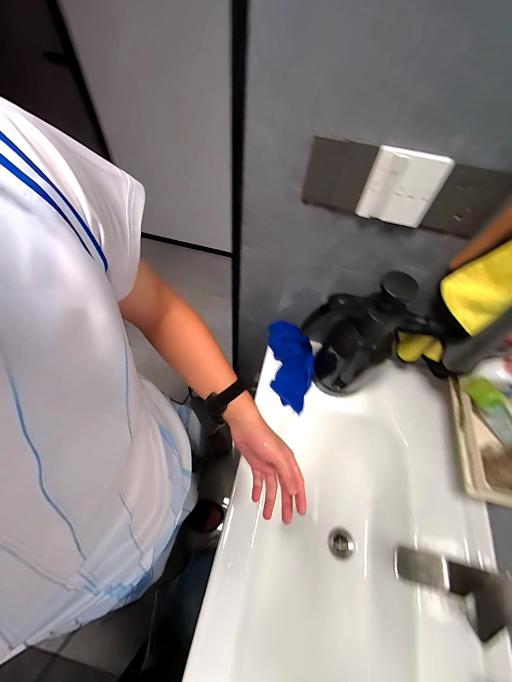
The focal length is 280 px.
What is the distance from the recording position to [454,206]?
1.234ft

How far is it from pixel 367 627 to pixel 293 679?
155mm

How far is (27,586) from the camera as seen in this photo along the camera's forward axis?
20.2 centimetres

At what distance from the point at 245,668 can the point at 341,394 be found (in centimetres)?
51.2

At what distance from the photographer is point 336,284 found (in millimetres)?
529

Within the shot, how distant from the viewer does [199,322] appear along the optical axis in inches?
17.62

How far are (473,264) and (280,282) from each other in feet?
1.032

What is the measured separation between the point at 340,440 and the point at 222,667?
1.494ft

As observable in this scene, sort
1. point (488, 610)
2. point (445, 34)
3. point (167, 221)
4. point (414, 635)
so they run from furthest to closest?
point (167, 221)
point (414, 635)
point (488, 610)
point (445, 34)

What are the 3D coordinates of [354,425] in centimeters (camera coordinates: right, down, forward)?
(23.4, 20.0, 65.6)

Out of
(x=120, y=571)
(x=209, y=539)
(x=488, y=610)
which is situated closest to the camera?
(x=120, y=571)

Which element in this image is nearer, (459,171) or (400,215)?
(459,171)

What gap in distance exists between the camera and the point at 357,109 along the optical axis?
41.0cm

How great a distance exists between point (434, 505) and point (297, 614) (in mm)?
347

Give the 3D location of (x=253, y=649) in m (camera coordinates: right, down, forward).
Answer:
(-0.005, 0.549, 0.491)

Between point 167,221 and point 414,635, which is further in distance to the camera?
point 167,221

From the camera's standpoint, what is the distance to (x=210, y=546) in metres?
1.137

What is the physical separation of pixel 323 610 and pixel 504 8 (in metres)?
0.846

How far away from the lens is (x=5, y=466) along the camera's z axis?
176 millimetres

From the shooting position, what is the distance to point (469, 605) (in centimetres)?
37.4

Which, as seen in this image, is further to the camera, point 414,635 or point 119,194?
point 414,635

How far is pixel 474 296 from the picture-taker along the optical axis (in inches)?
16.09

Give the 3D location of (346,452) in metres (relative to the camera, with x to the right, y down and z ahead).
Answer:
(0.220, 0.272, 0.674)
